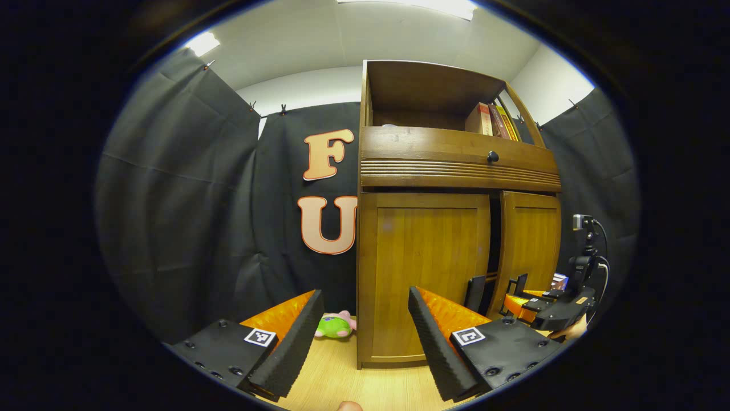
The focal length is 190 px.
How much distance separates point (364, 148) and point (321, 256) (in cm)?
71.4

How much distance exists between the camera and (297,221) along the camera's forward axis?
90.9 centimetres

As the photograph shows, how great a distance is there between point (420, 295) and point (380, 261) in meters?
0.21

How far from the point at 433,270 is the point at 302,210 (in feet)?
2.43

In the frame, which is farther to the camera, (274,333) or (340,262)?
(340,262)

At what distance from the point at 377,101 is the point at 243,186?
2.662ft

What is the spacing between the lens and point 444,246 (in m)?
0.33

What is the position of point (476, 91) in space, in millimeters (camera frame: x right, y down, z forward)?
(493, -583, 523)

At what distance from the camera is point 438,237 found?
333mm

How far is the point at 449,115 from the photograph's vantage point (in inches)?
28.77

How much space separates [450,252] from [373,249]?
0.16m

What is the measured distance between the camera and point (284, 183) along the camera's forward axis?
3.041ft

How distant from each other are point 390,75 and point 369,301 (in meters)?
0.84

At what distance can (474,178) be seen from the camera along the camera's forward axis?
1.032ft

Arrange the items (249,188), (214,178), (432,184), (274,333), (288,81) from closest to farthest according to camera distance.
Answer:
(274,333) < (432,184) < (214,178) < (249,188) < (288,81)

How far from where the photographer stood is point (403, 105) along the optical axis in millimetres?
729

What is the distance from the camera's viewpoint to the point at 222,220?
0.65 metres

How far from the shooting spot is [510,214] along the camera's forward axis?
0.948 ft

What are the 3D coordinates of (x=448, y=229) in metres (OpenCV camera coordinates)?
(0.167, 0.046, 0.332)

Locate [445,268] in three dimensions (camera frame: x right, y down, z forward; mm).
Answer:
(164, 136, 327)

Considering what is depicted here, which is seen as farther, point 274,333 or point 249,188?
point 249,188

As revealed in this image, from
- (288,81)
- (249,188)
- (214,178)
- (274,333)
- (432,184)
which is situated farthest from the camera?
(288,81)

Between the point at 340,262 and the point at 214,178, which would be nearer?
the point at 214,178
